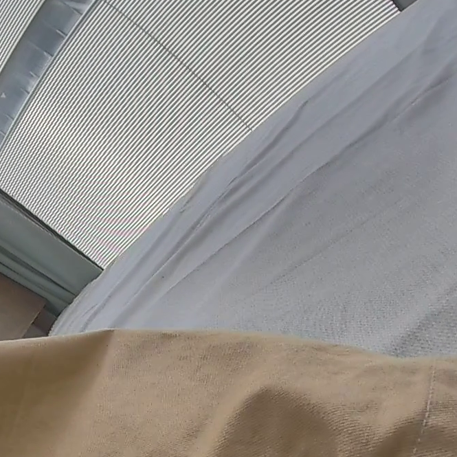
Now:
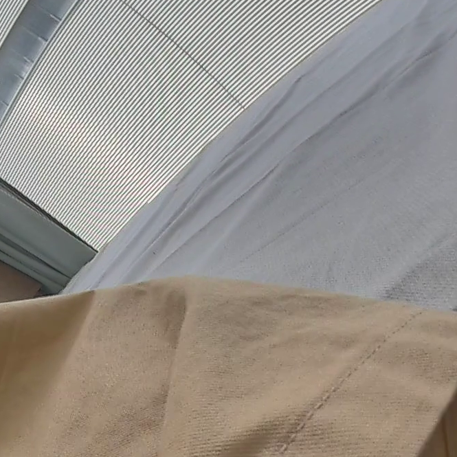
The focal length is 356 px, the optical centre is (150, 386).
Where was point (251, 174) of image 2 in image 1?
[260, 200]
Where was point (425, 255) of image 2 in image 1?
[439, 303]
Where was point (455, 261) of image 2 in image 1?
out of view
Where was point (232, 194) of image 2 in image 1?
[241, 220]
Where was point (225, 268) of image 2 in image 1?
[237, 299]
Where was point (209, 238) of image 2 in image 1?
[219, 266]
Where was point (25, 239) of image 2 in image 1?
[30, 255]
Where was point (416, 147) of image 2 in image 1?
[429, 186]
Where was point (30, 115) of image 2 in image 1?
[37, 132]
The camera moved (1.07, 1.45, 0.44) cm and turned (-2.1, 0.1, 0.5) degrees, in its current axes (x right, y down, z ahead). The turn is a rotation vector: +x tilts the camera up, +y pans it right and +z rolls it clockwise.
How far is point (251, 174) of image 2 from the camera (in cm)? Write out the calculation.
Same point in image 1: (260, 200)
Lens distortion: too large to triangulate
Estimated depth ≈ 39.8 cm
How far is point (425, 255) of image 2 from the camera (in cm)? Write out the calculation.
Same point in image 1: (439, 303)
Lens distortion: too large to triangulate
Estimated depth ≈ 13.4 cm
